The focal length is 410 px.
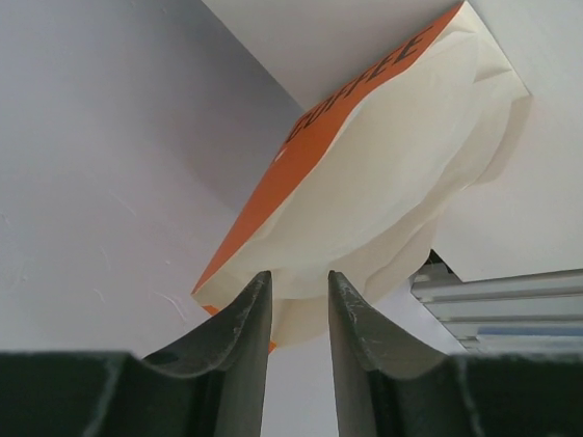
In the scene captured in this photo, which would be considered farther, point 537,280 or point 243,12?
point 537,280

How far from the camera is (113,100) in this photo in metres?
0.24

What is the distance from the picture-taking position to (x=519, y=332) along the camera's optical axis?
1.024 feet

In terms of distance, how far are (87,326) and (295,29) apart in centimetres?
19.3

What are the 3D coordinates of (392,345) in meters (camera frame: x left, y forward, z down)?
(-0.020, 0.077, 0.025)

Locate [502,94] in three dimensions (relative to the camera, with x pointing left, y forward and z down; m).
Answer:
(-0.094, 0.178, -0.055)

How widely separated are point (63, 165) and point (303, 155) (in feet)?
0.45

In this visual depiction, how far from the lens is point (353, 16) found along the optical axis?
7.75 inches

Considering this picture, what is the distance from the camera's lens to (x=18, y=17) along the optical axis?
224mm

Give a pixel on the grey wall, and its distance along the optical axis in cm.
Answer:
(94,163), 23.1 cm

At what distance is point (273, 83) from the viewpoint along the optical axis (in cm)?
28.5

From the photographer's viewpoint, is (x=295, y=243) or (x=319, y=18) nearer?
(x=295, y=243)

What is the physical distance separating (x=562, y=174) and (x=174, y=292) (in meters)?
0.22

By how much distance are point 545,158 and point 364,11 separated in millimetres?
115

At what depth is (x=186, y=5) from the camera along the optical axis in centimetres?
27.3

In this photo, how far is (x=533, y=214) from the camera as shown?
226mm

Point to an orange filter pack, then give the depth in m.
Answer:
(312, 147), 0.175 m

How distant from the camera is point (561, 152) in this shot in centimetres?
19.1
